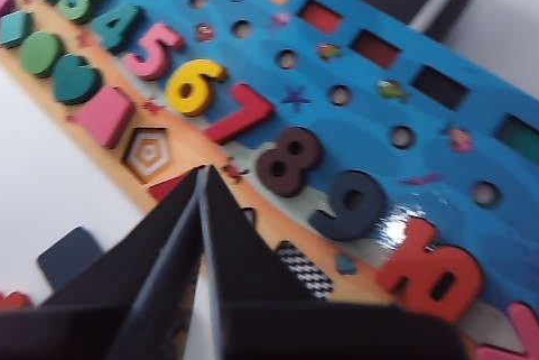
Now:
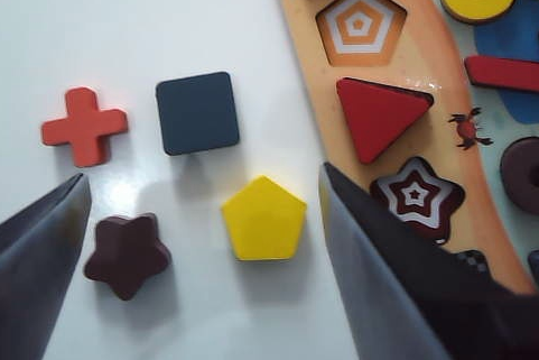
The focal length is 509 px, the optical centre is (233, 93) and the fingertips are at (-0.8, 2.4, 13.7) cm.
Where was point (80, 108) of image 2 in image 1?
out of view
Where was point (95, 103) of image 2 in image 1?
out of view
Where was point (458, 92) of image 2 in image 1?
[217, 154]
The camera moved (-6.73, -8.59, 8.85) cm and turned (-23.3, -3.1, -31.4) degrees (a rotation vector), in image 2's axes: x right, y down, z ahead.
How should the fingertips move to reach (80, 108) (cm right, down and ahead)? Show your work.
In image 1: out of view, so can't triangulate
Depth ≈ 21.5 cm
Right of the camera = (x - centre x) × depth / focal length = (80 - 233) × 21.5 / 509 = -6.5 cm
Down from the camera = (y - centre y) × depth / focal length = (108 - 93) × 21.5 / 509 = 0.6 cm
From the fingertips = (right, down, depth) - fingertips = (-6.5, 0.6, 21.5) - (-0.8, 2.4, 13.7) = (-5.7, -1.8, 7.8) cm
Between the fingers? no
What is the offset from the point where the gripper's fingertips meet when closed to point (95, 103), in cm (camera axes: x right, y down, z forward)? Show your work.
In image 1: out of view, so can't triangulate
Depth ≈ 22.1 cm
Right of the camera = (x - centre x) × depth / focal length = (95 - 233) × 22.1 / 509 = -6.0 cm
Down from the camera = (y - centre y) × depth / focal length = (103 - 93) × 22.1 / 509 = 0.4 cm
From the fingertips = (right, down, depth) - fingertips = (-6.0, 0.4, 22.1) - (-0.8, 2.4, 13.7) = (-5.2, -2.0, 8.4) cm
Between the fingers? no
